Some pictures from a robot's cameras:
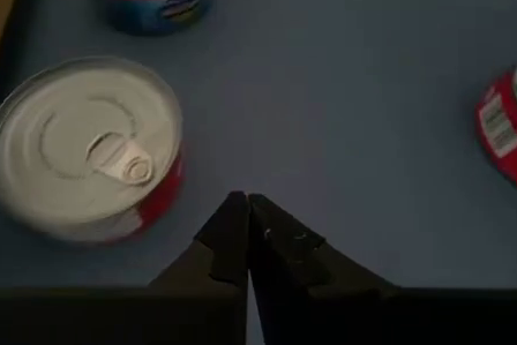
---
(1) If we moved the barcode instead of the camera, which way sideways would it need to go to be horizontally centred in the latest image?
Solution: left
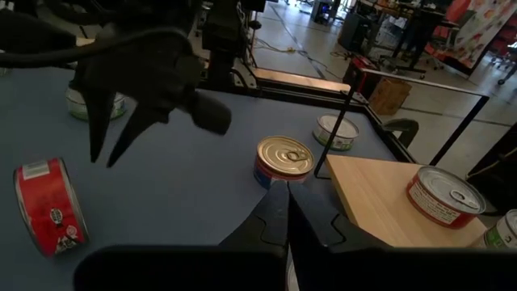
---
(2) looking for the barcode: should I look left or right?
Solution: left
